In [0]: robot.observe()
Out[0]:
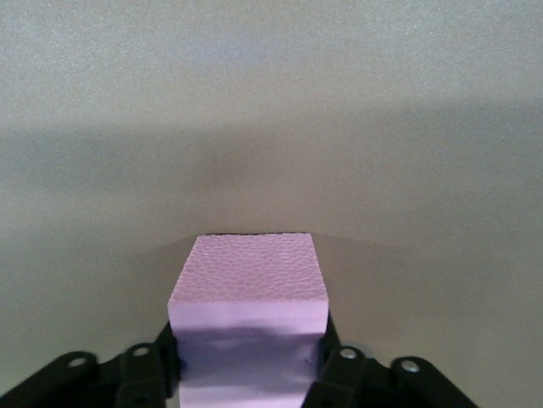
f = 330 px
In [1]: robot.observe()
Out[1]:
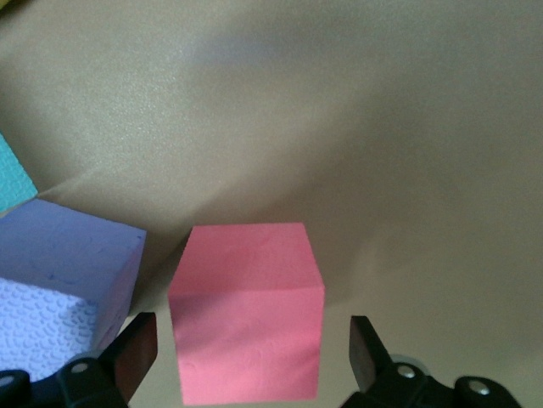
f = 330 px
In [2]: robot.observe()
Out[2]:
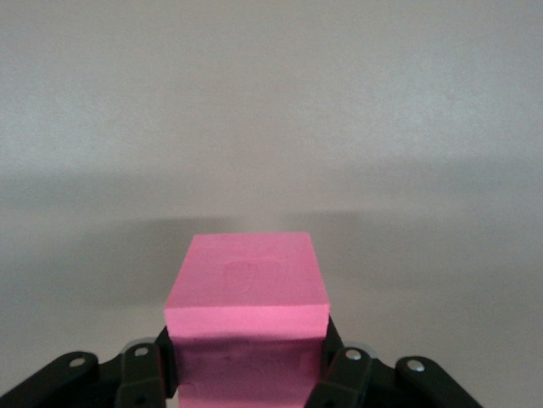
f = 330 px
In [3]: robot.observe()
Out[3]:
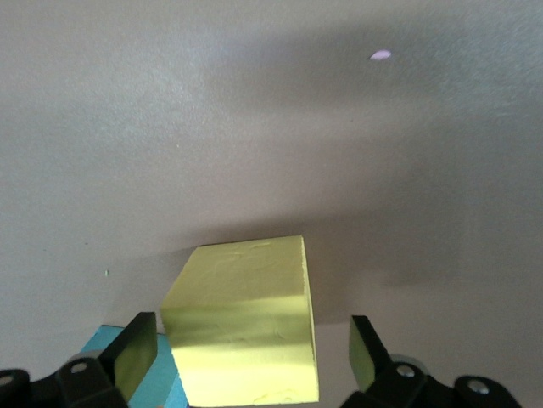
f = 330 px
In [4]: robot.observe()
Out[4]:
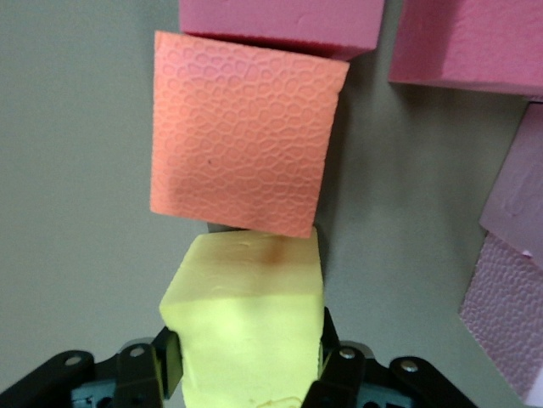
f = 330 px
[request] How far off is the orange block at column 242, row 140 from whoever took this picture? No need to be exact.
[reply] About 107 mm.
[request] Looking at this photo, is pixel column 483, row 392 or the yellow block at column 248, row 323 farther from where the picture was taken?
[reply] Pixel column 483, row 392.
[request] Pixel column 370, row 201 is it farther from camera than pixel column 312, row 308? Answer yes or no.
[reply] Yes.
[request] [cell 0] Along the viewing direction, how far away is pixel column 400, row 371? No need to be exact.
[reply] About 104 mm.
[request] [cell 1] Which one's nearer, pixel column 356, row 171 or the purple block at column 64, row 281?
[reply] The purple block at column 64, row 281.
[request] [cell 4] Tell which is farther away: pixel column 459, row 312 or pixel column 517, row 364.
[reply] Pixel column 459, row 312.
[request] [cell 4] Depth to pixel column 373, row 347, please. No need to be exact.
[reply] About 211 mm.
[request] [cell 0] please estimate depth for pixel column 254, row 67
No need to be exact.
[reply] About 146 mm.
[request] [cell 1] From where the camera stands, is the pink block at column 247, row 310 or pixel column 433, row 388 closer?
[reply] Pixel column 433, row 388.
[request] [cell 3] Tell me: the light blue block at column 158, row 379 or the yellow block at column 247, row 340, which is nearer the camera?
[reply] The yellow block.
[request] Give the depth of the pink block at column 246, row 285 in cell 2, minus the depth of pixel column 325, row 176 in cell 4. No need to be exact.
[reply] -44 mm.
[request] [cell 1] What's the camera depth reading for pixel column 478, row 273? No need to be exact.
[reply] About 195 mm.
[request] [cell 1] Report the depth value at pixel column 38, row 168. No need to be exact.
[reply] About 162 mm.
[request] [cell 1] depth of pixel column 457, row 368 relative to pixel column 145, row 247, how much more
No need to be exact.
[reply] About 42 mm.
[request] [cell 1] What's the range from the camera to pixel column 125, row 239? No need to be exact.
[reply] About 162 mm.
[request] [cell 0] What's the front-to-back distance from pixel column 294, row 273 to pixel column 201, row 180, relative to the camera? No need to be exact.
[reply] About 26 mm.
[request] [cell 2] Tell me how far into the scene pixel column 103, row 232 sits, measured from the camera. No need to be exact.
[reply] About 292 mm.
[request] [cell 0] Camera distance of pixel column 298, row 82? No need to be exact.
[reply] About 148 mm.
